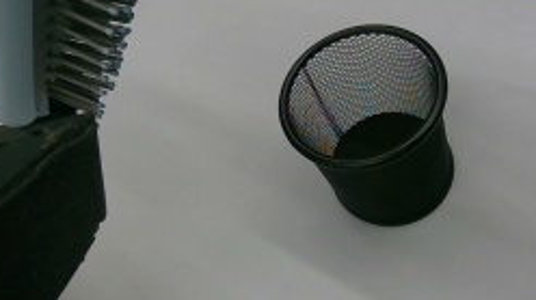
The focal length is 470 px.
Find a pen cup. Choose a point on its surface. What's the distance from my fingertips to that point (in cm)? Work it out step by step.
Where the fingertips would meet: at (323, 125), depth ≈ 11.2 cm
Pen cup: at (362, 102), depth ≈ 32.7 cm
Ahead = object depth - fingertip depth = 32.7 - 11.2 = 21.5 cm
Right of the fingertips ≈ 4.4 cm
Down from the fingertips ≈ -0.3 cm
Distance = √(ahead² + right² + down²) = √(21.5² + 4.4² + (-0.3)²) = 21.9 cm
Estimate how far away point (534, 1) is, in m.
0.356
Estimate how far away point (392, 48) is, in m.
0.273
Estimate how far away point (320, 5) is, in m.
0.434
